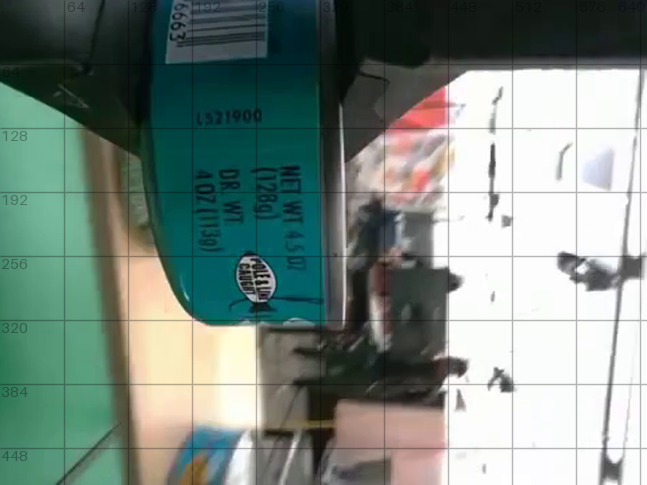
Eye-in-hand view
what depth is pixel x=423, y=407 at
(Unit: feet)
13
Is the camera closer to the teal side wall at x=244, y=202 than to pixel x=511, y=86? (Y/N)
Y.
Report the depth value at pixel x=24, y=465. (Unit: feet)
1
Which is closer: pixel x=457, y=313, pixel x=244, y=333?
pixel x=244, y=333
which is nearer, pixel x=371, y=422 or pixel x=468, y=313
pixel x=468, y=313
